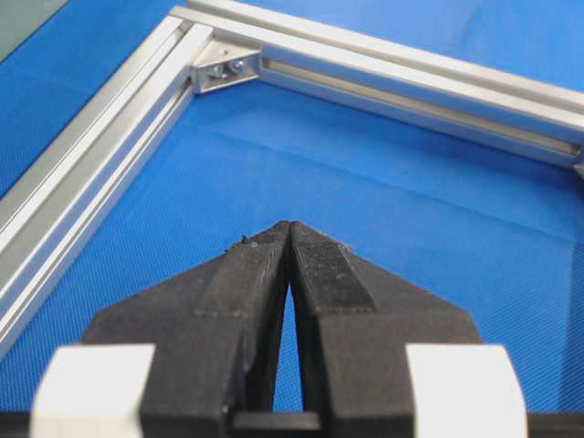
Prompt: Please report the distance between the lens and point (194, 46).
Response: Close to 29.4 cm.

Prompt: How far is point (429, 203) from where the picture was taken?
Response: About 27.0 cm from the camera.

Prompt: Tell me the distance between the camera and point (241, 177).
Response: That's 27.4 cm.

Prompt: Guess how far point (471, 41) is from the lens.
Response: It's 35.2 cm away.

